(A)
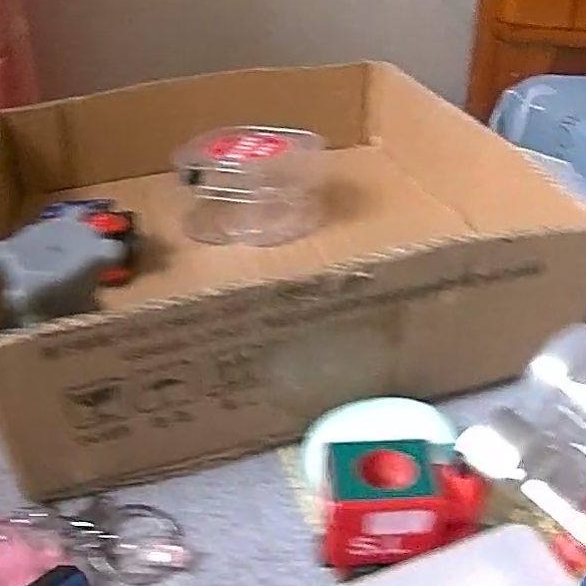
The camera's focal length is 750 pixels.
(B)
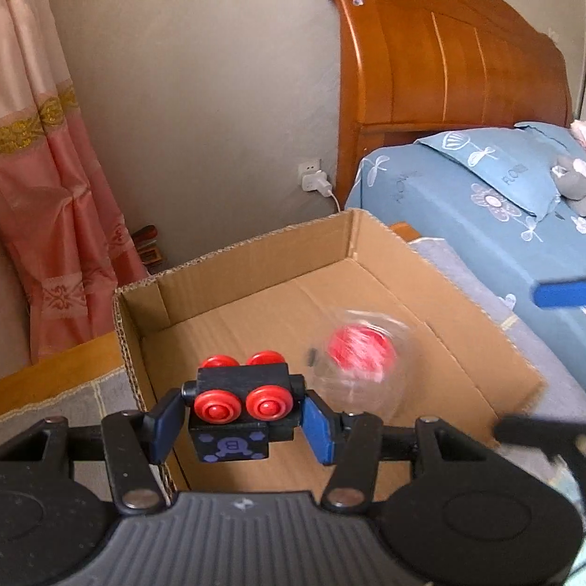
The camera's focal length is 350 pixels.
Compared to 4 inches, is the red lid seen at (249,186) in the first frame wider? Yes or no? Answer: No
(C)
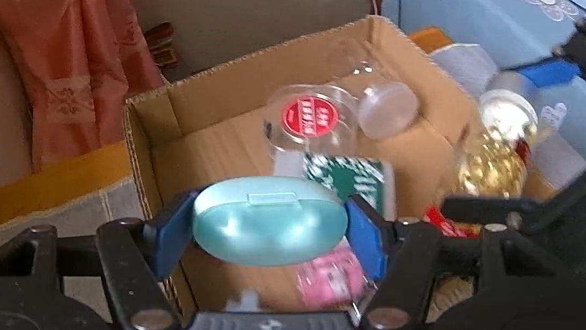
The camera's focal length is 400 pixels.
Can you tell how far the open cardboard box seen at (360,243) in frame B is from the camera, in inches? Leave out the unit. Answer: 13.8
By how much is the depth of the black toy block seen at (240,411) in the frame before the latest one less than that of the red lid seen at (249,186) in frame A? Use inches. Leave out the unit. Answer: 8.8
